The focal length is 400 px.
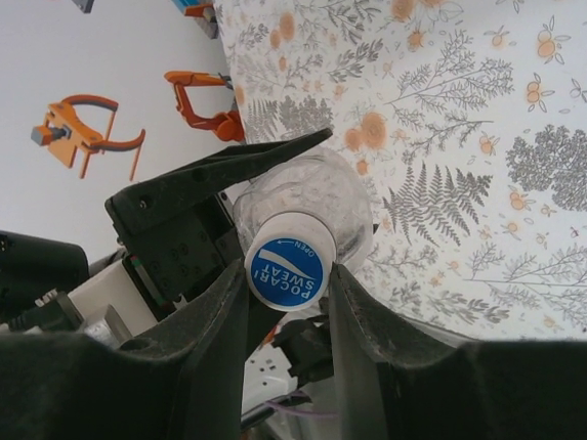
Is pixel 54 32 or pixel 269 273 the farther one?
pixel 54 32

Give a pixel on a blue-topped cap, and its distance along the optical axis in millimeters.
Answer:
[289, 266], 135 millimeters

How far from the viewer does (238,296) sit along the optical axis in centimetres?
10.9

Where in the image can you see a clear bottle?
(315,199)

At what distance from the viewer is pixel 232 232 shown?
0.851ft

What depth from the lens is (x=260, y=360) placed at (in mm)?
563

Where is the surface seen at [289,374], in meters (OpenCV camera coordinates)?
(-0.006, 0.210, 0.549)

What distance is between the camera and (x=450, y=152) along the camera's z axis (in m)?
0.416

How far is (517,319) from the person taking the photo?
0.406 m

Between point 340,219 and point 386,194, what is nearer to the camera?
point 340,219

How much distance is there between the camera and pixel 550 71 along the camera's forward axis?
1.033 feet

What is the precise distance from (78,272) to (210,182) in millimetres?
106

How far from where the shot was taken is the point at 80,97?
0.714m

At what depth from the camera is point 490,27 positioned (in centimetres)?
34.5

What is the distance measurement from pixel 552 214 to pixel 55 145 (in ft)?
2.423

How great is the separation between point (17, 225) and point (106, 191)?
149 millimetres

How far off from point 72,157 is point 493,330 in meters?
0.707

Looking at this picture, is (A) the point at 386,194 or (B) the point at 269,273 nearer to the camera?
(B) the point at 269,273

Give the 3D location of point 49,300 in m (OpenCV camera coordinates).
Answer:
(-0.097, 0.032, 0.160)
